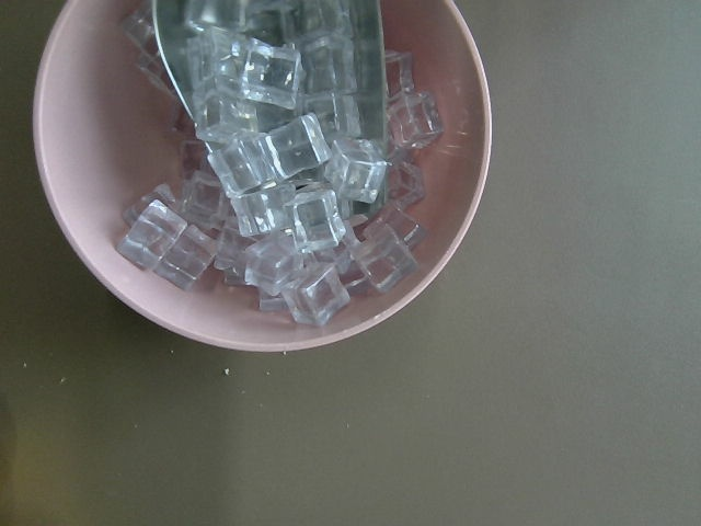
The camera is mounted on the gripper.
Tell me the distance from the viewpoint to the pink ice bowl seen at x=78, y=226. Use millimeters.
It's roughly 224 mm from the lens.
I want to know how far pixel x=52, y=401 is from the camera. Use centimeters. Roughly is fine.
Pixel x=52, y=401 sits about 31 cm away.
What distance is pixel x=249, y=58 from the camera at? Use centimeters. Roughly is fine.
23 cm or so.
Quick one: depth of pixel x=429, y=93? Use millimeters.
Close to 273 mm.
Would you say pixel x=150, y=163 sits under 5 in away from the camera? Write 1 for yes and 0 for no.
0
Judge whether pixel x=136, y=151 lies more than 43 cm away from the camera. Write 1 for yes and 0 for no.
0
